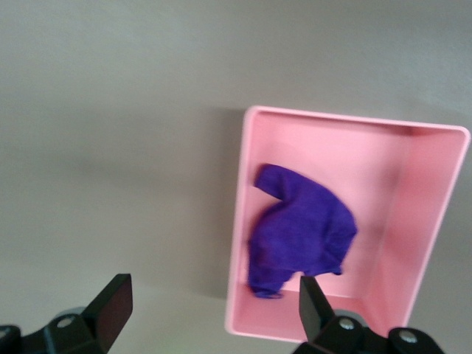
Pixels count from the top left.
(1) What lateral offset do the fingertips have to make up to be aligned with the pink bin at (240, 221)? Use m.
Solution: right 0.015 m
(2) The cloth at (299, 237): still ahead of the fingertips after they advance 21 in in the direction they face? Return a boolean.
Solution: false
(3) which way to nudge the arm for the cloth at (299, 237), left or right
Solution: right
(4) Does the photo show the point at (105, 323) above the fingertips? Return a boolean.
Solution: false
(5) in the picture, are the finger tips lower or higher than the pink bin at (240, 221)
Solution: lower
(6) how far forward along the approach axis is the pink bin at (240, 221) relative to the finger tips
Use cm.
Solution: approx. 19.6 cm
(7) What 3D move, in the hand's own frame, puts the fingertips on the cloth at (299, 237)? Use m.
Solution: right 0.105 m; down 0.058 m; forward 0.254 m
